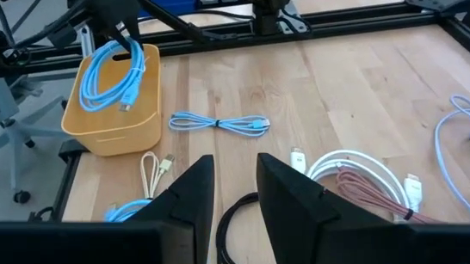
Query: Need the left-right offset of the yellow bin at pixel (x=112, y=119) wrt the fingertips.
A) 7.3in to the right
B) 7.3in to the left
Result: B) 7.3in to the left
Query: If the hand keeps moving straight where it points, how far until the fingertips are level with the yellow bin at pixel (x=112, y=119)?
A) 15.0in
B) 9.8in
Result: A) 15.0in
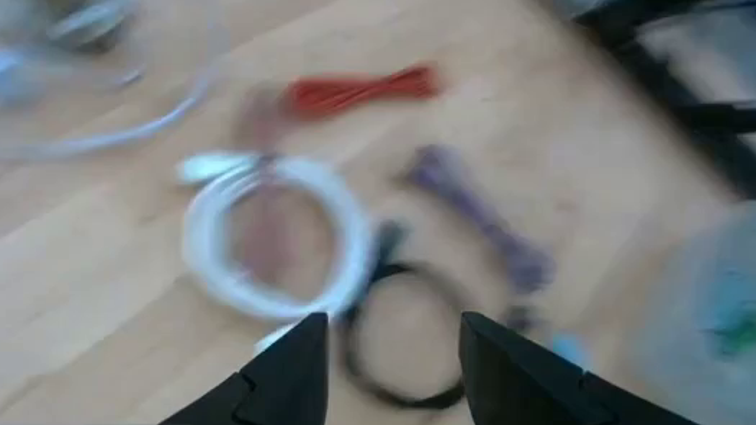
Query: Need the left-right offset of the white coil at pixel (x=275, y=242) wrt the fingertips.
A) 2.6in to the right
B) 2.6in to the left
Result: B) 2.6in to the left
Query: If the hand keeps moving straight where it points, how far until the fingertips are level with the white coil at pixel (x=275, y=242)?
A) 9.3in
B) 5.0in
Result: A) 9.3in
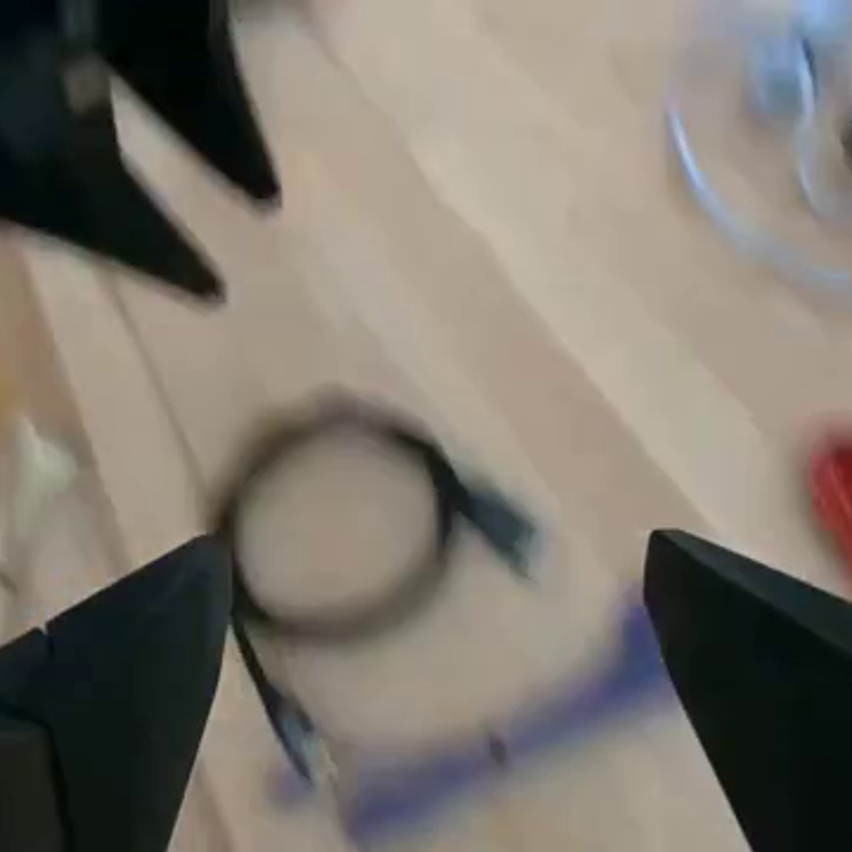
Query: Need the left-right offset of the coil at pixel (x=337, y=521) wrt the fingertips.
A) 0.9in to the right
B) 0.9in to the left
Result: B) 0.9in to the left
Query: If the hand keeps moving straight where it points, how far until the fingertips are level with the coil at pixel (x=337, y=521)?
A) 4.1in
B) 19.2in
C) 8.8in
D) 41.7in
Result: C) 8.8in
